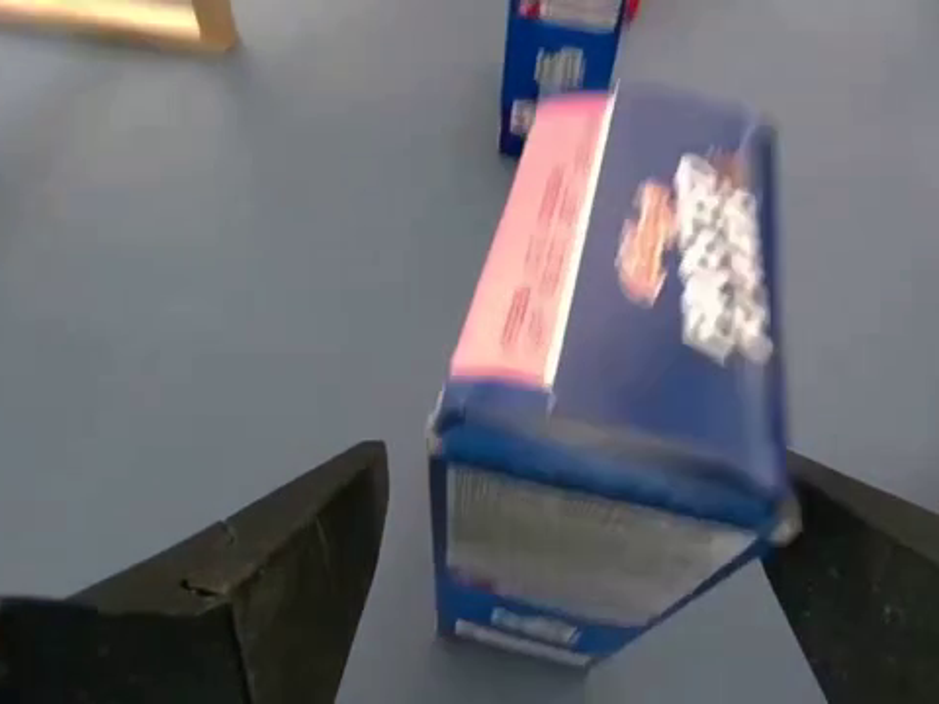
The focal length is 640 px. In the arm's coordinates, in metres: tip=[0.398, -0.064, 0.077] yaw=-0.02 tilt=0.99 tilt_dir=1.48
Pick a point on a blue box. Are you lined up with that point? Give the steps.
Blue box: pixel (564, 36)
Where the gripper would land if lowered straight down: (568, 468)
Gap right in the picture ≈ 0.011 m
Gap up in the picture ≈ 0.178 m
Picture right, in the arm's axes = (cos(yaw), sin(yaw)) = (cos(-0.02), sin(-0.02)) = (1.000, -0.020)
Picture up, in the arm's axes = (-sin(yaw), cos(yaw)) = (0.020, 1.000)
Move = gap right × picture right + gap up × picture up = 0.011 × (1.000, -0.020) + 0.178 × (0.020, 1.000) = (0.015, 0.178) m
Goal = tip + move = (0.398, -0.064) + (0.015, 0.178) = (0.413, 0.114) m
Distance to move = √(0.015² + 0.178²) = 0.179 m
Lined up (within 0.02 m)? 0.179 ≥ 0.02, so no
